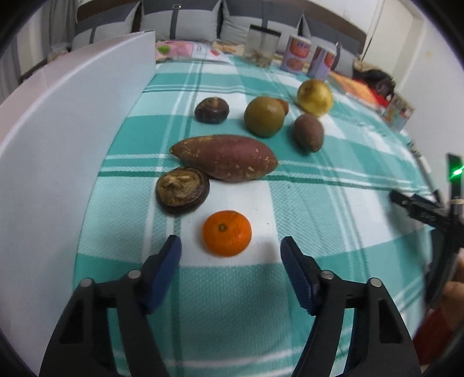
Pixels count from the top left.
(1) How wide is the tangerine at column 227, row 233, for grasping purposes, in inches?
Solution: 1.3 inches
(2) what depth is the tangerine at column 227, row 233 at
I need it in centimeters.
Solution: 11.0 centimeters
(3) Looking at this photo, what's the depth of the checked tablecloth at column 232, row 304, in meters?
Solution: 0.104 meters
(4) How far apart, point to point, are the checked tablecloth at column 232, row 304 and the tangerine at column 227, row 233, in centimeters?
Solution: 5.0 centimeters
